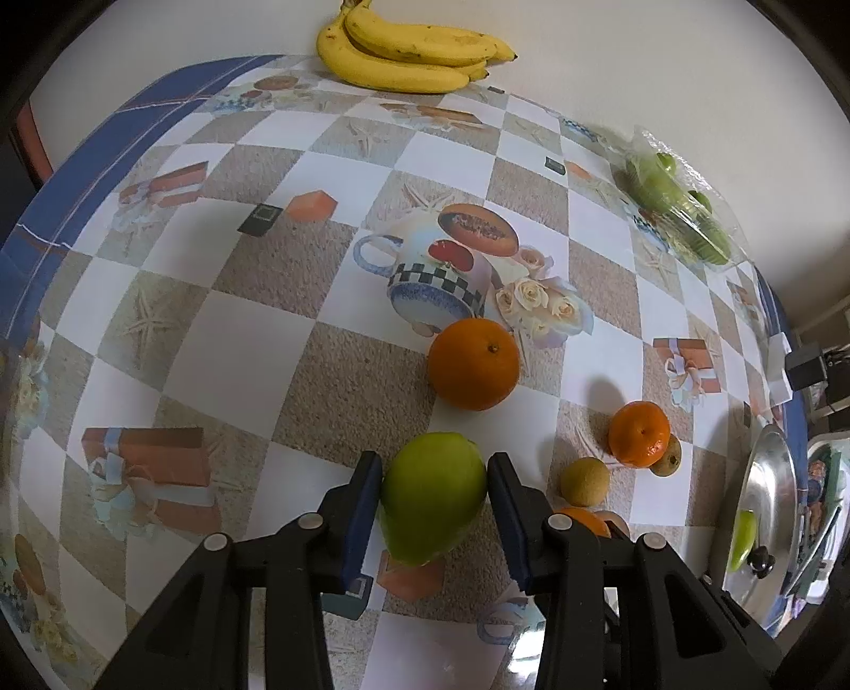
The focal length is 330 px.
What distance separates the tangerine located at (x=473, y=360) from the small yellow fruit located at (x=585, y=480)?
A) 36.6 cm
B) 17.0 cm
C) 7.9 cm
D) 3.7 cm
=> C)
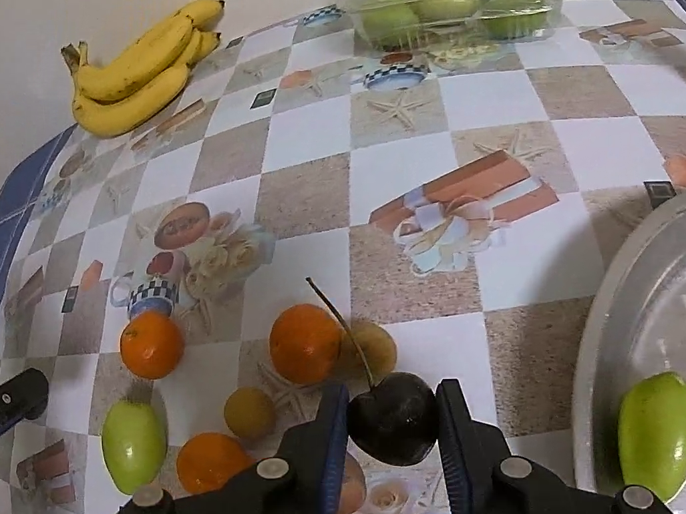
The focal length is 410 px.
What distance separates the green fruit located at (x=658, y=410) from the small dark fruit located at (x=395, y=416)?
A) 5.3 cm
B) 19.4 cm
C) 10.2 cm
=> C)
